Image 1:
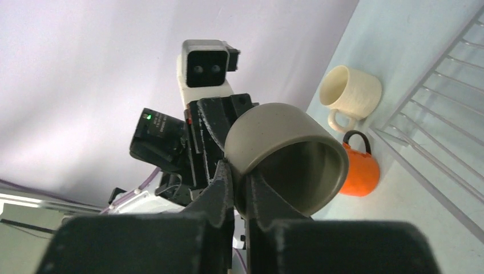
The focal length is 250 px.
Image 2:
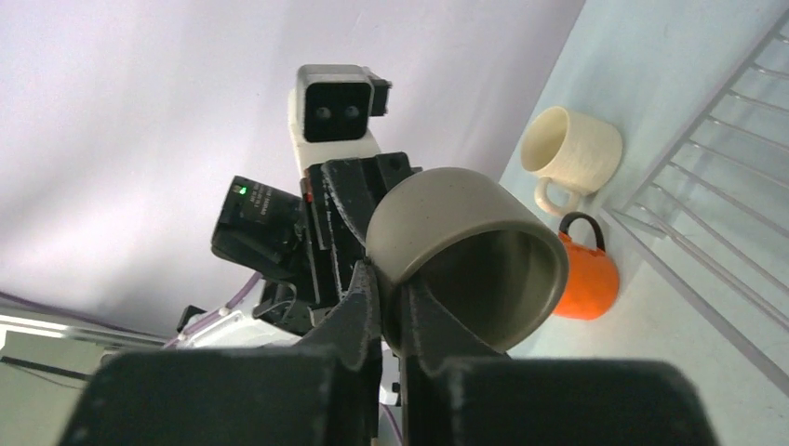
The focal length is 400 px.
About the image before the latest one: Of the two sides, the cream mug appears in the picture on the right.
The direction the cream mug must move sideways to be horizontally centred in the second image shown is left.
